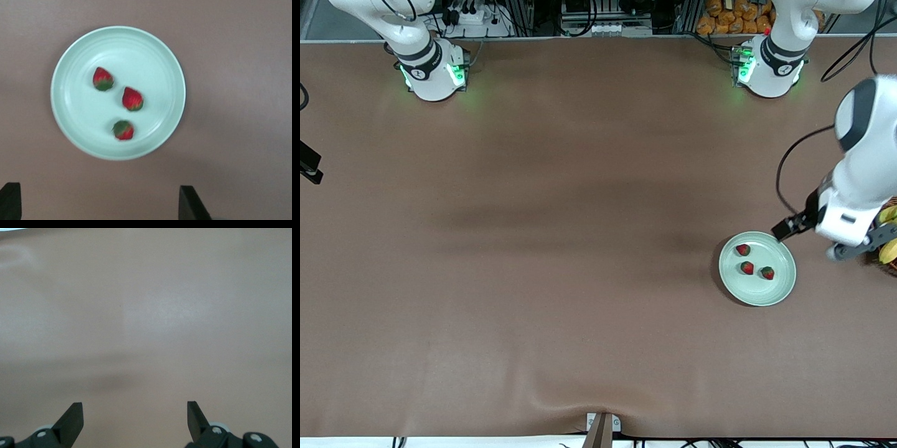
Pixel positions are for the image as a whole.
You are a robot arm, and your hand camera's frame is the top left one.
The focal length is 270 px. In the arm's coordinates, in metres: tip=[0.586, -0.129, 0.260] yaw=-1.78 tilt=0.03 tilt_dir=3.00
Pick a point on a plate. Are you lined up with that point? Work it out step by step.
Plate: pixel (160, 64)
Going straight down, the gripper lands at: (110, 118)
Error right in the image ≈ 0.077 m
Error up in the image ≈ 0.083 m
Image right, in the arm's axes = (cos(yaw), sin(yaw)) = (cos(-1.78), sin(-1.78)) = (-0.208, -0.978)
Image up, in the arm's axes = (-sin(yaw), cos(yaw)) = (0.978, -0.208)
Move = error right · image right + error up · image up = 0.077 · (-0.208, -0.978) + 0.083 · (0.978, -0.208) = (0.065, -0.093) m
New position = tip + move = (0.586, -0.129) + (0.065, -0.093) = (0.651, -0.222) m
Length of the move = √(0.065² + (-0.093)²) = 0.113 m
Lined up (within 0.02 m)? 0.113 ≥ 0.02, so no
